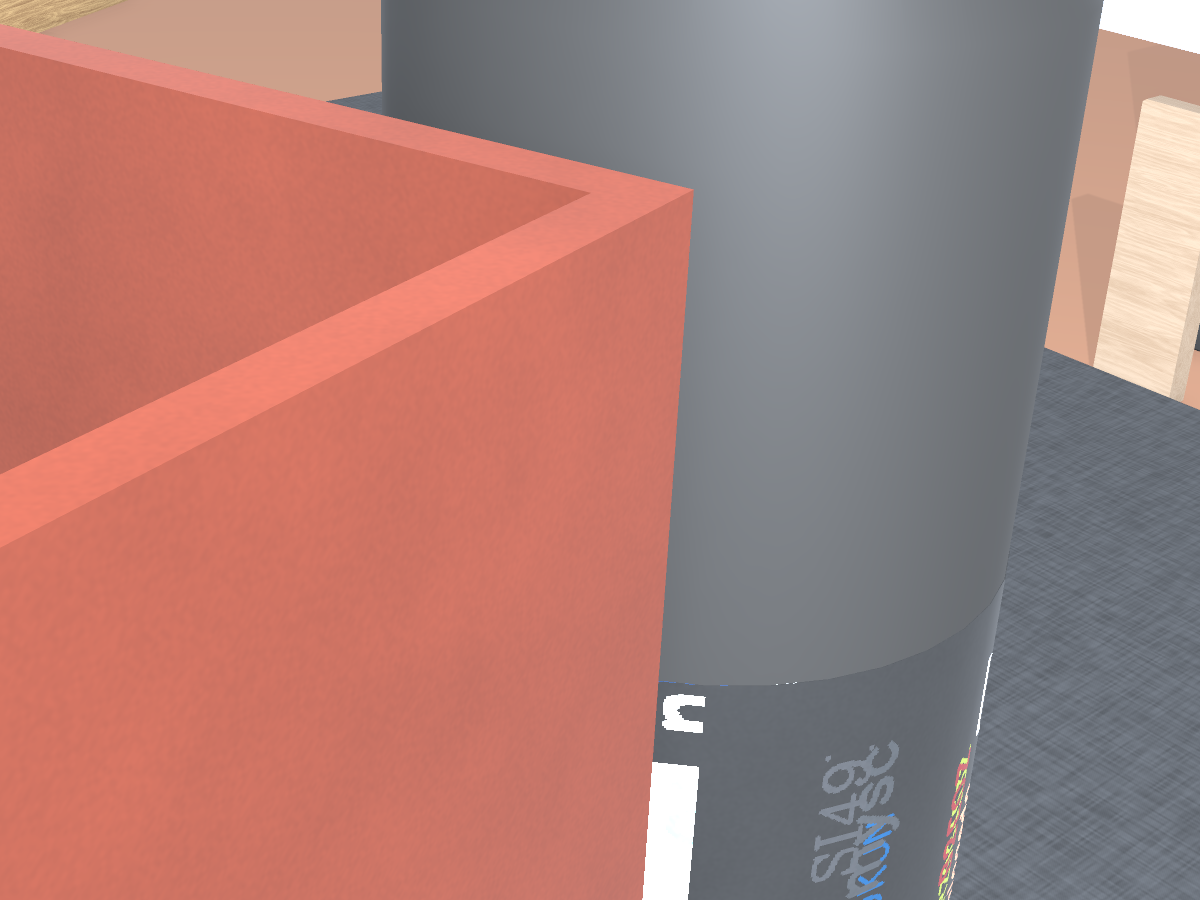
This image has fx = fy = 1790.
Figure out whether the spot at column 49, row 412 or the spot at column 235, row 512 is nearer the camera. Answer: spot at column 235, row 512
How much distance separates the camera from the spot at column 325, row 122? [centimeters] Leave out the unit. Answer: 19.5
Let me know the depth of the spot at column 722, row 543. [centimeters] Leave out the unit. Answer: 20.8
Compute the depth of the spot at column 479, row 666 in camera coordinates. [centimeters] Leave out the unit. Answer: 16.9
